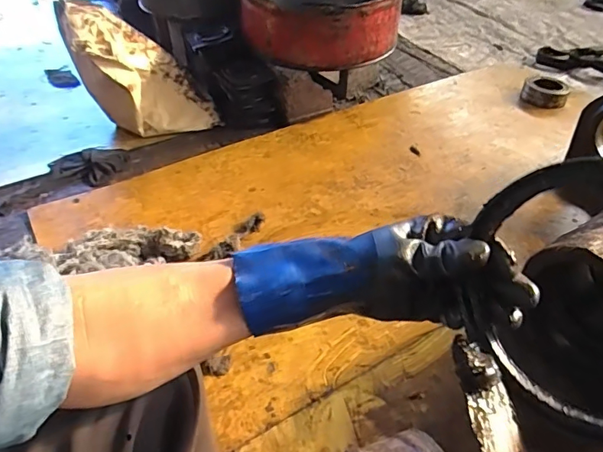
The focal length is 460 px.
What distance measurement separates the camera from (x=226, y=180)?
1415 millimetres

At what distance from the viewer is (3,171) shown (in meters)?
1.418

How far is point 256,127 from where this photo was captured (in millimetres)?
1641

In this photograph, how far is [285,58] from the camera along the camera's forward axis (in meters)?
1.494

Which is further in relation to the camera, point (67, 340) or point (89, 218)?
point (89, 218)

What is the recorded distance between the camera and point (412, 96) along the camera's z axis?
180.1 centimetres

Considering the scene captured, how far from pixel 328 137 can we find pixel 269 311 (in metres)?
1.272

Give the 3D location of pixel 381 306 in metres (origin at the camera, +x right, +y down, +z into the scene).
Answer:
(0.070, 0.071, 0.407)

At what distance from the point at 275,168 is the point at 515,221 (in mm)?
738

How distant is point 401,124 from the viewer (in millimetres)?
1651

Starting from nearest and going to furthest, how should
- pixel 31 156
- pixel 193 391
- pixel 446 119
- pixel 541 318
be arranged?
pixel 193 391, pixel 541 318, pixel 31 156, pixel 446 119

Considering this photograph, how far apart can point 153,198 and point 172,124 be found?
13.09 inches

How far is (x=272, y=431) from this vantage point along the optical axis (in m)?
0.876

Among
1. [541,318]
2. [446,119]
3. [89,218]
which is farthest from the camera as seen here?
[446,119]

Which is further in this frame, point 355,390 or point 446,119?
point 446,119

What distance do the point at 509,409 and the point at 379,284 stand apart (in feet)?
0.435

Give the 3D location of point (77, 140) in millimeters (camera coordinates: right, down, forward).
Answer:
(-738, -283, 1549)

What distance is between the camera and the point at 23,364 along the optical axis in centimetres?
31.2

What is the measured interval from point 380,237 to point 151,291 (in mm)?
193

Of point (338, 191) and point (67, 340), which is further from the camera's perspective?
point (338, 191)

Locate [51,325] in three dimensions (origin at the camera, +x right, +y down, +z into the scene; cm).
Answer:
(-17.3, 6.9, 32.8)

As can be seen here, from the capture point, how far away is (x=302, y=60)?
4.888 ft

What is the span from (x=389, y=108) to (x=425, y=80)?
0.359m
